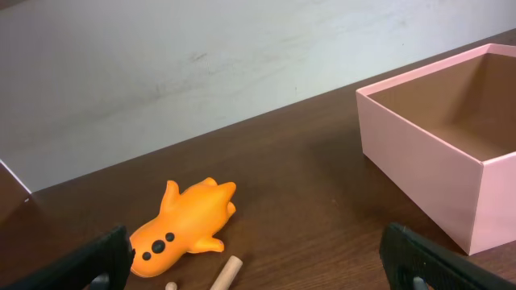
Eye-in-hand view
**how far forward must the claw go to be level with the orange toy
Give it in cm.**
17.3 cm

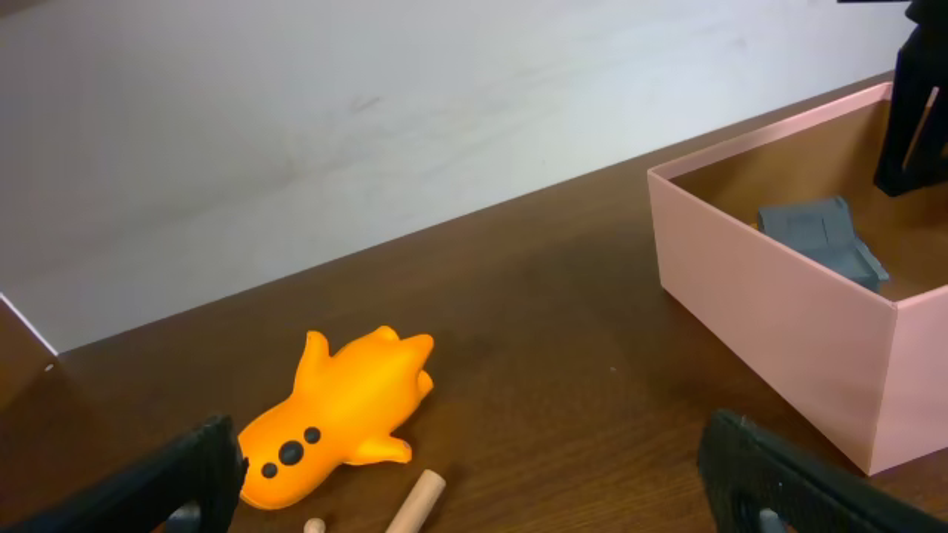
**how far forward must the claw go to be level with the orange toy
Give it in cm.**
17.3 cm

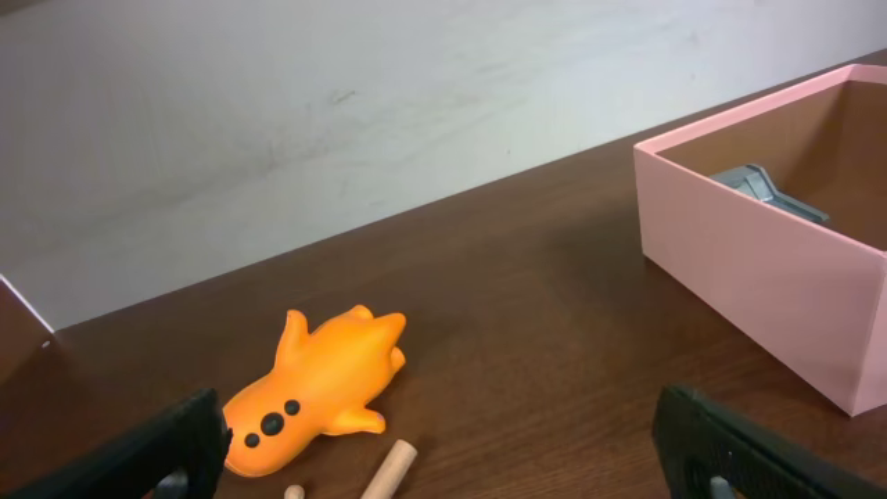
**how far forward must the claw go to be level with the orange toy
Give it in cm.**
17.2 cm

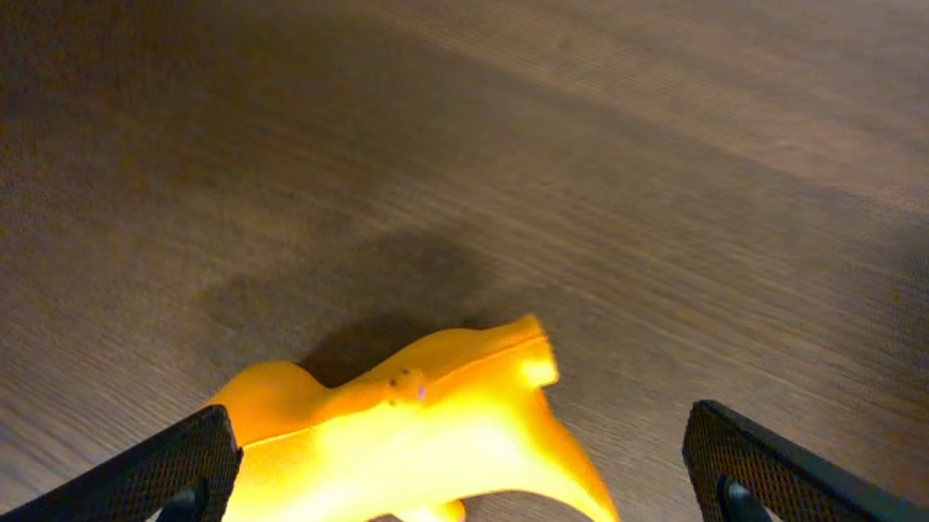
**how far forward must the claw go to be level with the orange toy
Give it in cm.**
4.2 cm

